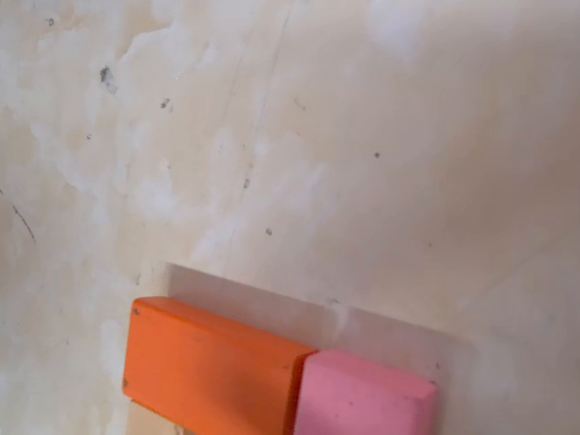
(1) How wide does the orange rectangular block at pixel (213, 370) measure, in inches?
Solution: About 1.2 in, judging by the image.
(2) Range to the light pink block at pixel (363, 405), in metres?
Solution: Depth: 0.102 m.
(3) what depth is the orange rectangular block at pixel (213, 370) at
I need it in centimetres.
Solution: The orange rectangular block at pixel (213, 370) sits about 12.5 cm away.
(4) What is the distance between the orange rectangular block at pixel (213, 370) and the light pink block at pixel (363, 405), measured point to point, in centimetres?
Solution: About 4.4 cm, straight-line.
